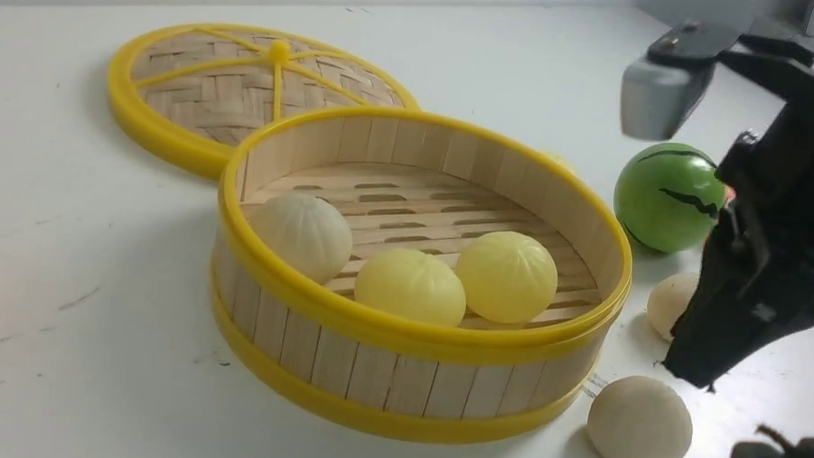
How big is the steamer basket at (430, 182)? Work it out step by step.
Real size ≈ 19.4 cm
Opposite edges: (221, 213), (603, 340)
Apparent size = √((603 − 221)² + (340 − 213)²) = 403 px
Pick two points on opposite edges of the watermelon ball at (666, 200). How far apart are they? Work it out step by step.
Real size ≈ 7.3 cm
Opposite edges: (644, 245), (693, 147)
Apparent size = √((693 − 644)² + (245 − 147)²) = 110 px
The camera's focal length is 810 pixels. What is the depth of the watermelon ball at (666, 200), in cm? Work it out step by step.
Depth = focal length × real size / apparent size = 810 × 7.3 / 110 = 53.8 cm
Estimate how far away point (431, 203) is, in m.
0.51
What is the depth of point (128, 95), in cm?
53.9
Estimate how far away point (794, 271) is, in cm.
31.5
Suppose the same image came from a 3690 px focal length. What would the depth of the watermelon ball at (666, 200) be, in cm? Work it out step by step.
Depth = focal length × real size / apparent size = 3690 × 7.3 / 110 = 244.9 cm
